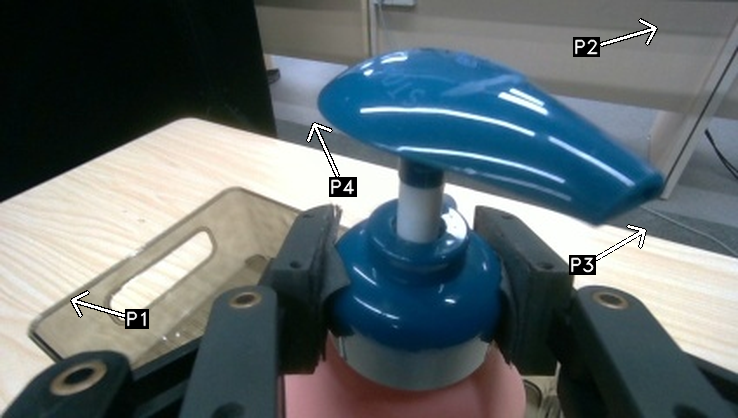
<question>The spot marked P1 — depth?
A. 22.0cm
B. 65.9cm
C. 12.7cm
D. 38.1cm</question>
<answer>A</answer>
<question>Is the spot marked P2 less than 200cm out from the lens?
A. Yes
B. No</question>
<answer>A</answer>
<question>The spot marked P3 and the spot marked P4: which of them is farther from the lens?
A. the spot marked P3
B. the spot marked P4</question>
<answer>B</answer>
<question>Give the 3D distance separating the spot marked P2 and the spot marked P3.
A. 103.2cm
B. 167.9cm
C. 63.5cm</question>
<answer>C</answer>
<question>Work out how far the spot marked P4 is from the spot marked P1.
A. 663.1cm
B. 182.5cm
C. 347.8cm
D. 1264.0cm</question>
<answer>B</answer>
